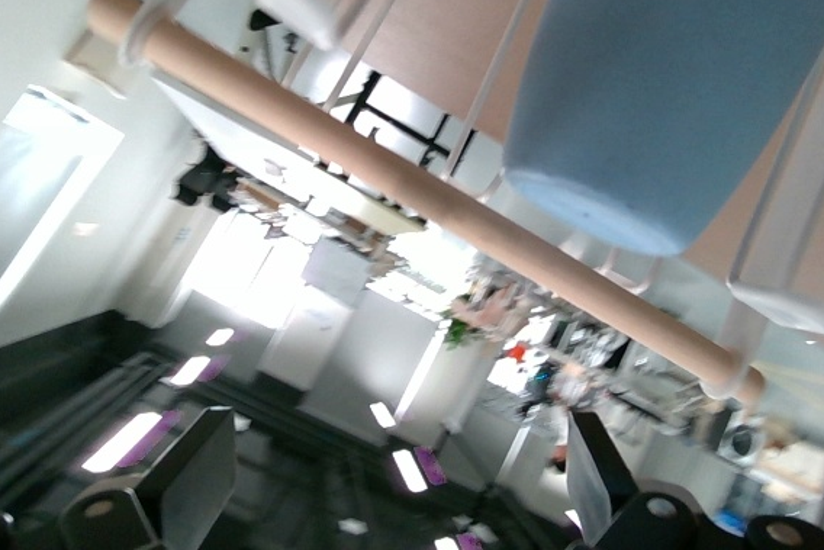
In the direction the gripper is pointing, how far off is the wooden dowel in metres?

0.016 m

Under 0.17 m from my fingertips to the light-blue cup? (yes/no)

yes

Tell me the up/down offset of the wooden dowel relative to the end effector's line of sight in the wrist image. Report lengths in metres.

up by 0.070 m

